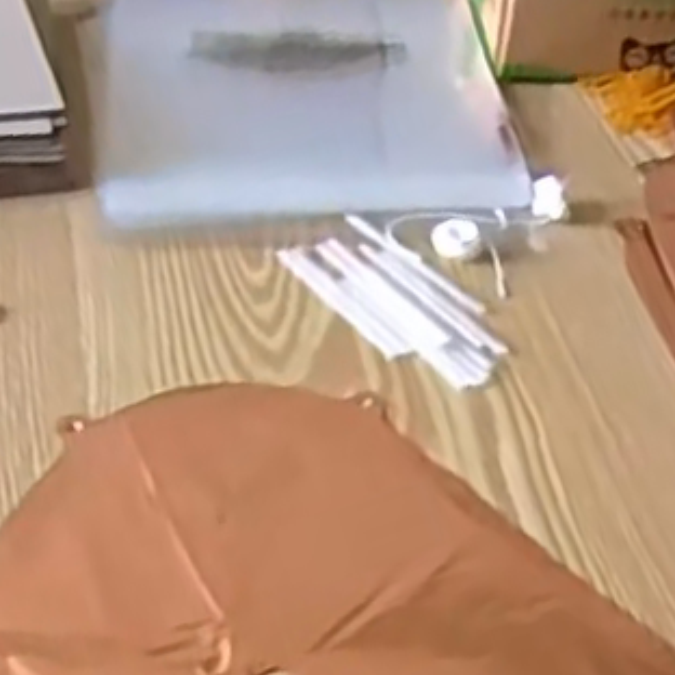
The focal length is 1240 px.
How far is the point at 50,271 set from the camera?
1.793ft

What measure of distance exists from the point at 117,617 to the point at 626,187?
340 millimetres

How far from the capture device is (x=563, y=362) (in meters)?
0.522

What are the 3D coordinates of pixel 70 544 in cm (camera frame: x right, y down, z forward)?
(-9.4, 7.3, 44.2)

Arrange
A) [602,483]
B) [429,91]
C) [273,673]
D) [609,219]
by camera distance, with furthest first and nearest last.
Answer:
[429,91]
[609,219]
[602,483]
[273,673]

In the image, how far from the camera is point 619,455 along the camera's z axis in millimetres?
484

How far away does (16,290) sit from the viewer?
1.760ft

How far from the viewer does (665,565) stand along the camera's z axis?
448 millimetres

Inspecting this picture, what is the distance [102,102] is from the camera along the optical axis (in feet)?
2.105

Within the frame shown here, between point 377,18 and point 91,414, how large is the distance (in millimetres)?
353

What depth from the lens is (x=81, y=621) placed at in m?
0.417

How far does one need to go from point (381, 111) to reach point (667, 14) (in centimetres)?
16.8

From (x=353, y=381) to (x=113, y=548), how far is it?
0.123 m

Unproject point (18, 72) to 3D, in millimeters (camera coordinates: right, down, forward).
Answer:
(-153, -127, 606)

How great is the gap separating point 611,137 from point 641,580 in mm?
288

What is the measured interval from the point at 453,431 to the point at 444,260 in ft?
0.349

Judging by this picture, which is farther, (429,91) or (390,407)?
(429,91)

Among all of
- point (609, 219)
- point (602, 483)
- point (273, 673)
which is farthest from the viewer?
point (609, 219)

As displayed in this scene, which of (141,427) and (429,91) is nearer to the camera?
(141,427)

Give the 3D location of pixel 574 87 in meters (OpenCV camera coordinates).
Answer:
(0.132, -0.139, 0.686)

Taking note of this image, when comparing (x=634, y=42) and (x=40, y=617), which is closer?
(x=40, y=617)

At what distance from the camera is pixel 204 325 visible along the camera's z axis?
20.91 inches

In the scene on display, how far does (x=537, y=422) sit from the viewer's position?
49.3 centimetres
